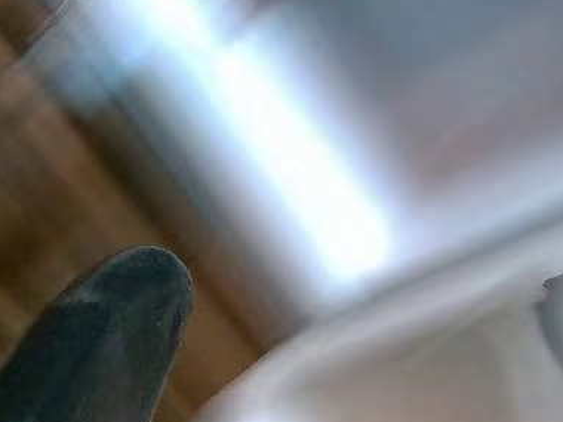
**Question:** Let me check the distance from the surface at (177, 283) to the surface at (338, 120). Reply in plain English.
**Answer:** That's roughly 262 millimetres.

**Question:** At what distance from the camera does the surface at (177, 283) appear? Reply in plain English.
**Answer:** Looks like 100 millimetres.

**Question:** Who's closer to the camera, the surface at (97, 373) or the surface at (378, 175)? Reply in plain English.
**Answer:** It looks like the surface at (97, 373) is nearer.

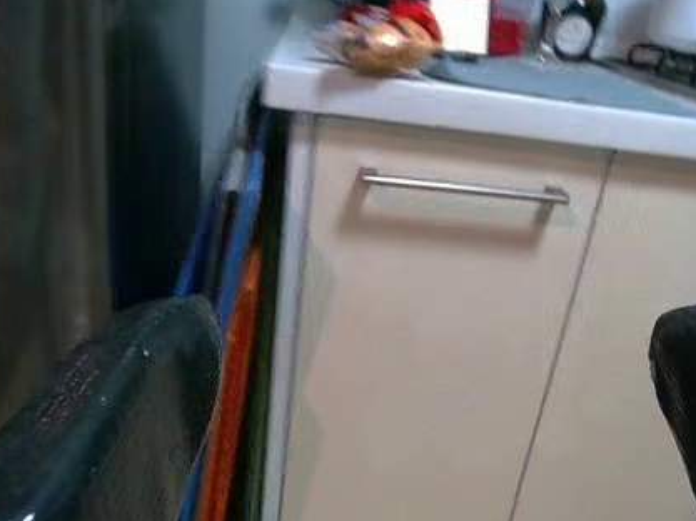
**Question:** Let me check the distance from the surface at (650, 55) to the surface at (396, 181). Reply in plain English.
**Answer:** That's roughly 584 millimetres.

**Question:** At what distance from the camera does the surface at (301, 84) appear? Reply in plain English.
**Answer:** Looks like 591 millimetres.

**Question:** Who's closer to the camera, the surface at (69, 436) or the surface at (396, 181)? Reply in plain English.
**Answer:** It looks like the surface at (69, 436) is nearer.

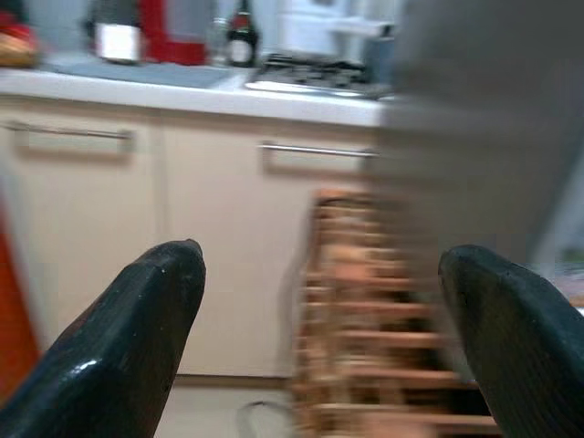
**Question:** Let me check the distance from the surface at (505, 320) to the surface at (566, 231). Reply in plain English.
**Answer:** That's roughly 246 millimetres.

**Question:** At what distance from the camera does the surface at (225, 40) appear? Reply in plain English.
**Answer:** Looks like 989 millimetres.

**Question:** Who's closer to the camera, the surface at (483, 343) or the surface at (566, 231)? Reply in plain English.
**Answer:** It looks like the surface at (483, 343) is nearer.

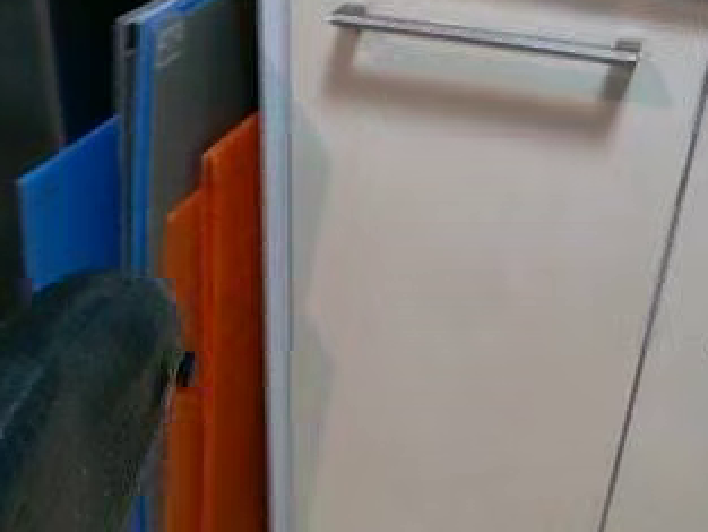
**Question:** Let me check the distance from the surface at (378, 431) to the surface at (322, 492). Reply in plain English.
**Answer:** That's roughly 105 millimetres.

**Question:** At what distance from the camera does the surface at (322, 492) appear? Reply in plain English.
**Answer:** Looks like 868 millimetres.

